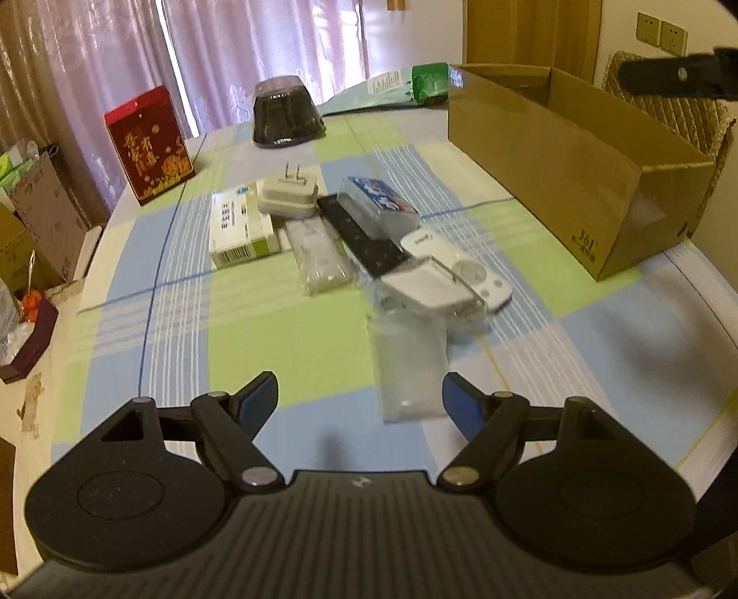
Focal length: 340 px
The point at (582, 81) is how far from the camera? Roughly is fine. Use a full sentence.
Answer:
From where the picture was taken, the point at (582, 81) is about 37 centimetres away.
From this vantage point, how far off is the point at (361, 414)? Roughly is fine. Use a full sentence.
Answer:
The range from the camera to the point at (361, 414) is 23 centimetres.
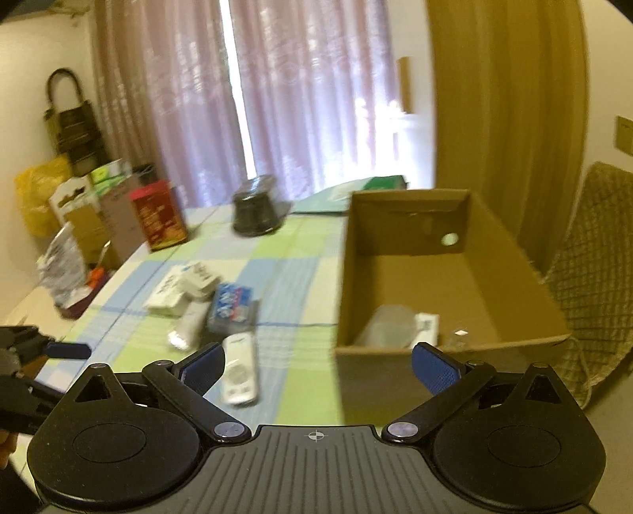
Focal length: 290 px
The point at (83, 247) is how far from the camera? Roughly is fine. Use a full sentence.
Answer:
From where the picture was taken, the point at (83, 247) is about 108 centimetres away.
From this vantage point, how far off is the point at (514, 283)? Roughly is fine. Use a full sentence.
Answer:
The range from the camera to the point at (514, 283) is 30 centimetres.
